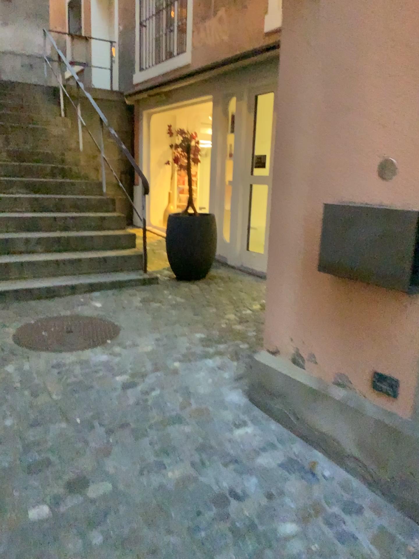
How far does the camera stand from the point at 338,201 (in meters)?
1.91

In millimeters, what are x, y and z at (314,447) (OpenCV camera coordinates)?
(472, 778, 2078)

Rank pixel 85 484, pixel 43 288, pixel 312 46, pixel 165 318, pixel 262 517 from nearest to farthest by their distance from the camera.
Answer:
pixel 262 517 < pixel 85 484 < pixel 312 46 < pixel 165 318 < pixel 43 288

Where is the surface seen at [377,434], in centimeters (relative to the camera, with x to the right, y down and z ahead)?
(65, 62, 179)

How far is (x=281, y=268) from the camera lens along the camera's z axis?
2215 mm

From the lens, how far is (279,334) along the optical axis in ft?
7.43

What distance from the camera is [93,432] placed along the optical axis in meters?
2.15

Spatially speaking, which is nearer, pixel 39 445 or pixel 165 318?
pixel 39 445

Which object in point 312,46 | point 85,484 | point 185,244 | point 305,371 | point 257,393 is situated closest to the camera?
point 85,484

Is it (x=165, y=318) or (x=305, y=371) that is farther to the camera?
(x=165, y=318)

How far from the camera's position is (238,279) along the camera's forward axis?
4934 mm

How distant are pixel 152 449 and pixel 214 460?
28 centimetres

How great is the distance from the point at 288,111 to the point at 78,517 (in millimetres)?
1850

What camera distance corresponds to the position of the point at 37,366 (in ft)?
9.19

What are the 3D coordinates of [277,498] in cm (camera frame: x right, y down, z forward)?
(26, 87, 180)

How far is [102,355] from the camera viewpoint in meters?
2.99

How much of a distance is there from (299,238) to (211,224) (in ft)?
8.88

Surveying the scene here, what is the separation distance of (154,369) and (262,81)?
10.8ft

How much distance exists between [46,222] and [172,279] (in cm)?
149

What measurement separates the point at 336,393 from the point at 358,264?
1.96 ft

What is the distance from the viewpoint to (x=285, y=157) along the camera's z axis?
2.13 metres

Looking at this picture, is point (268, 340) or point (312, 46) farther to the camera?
point (268, 340)

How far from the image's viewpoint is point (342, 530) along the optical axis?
1656mm
